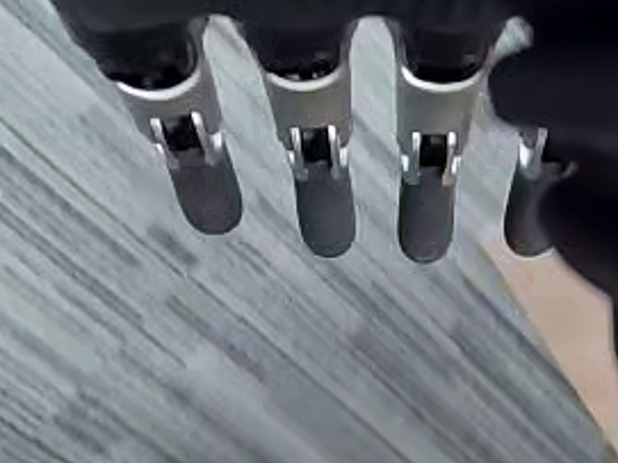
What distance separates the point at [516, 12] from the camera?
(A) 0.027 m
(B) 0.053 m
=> B
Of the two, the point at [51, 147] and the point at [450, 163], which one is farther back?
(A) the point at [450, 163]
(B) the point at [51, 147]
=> B
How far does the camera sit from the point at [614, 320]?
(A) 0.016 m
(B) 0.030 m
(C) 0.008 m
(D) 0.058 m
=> D
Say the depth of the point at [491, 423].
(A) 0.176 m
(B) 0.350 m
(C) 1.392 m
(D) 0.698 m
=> D
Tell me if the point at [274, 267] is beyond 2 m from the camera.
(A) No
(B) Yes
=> A
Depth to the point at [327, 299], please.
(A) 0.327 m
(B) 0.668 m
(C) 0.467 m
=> B
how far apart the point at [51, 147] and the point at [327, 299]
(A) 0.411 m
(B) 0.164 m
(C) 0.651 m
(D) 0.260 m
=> D
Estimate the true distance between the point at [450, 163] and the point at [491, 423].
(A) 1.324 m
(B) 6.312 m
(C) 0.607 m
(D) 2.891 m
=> C
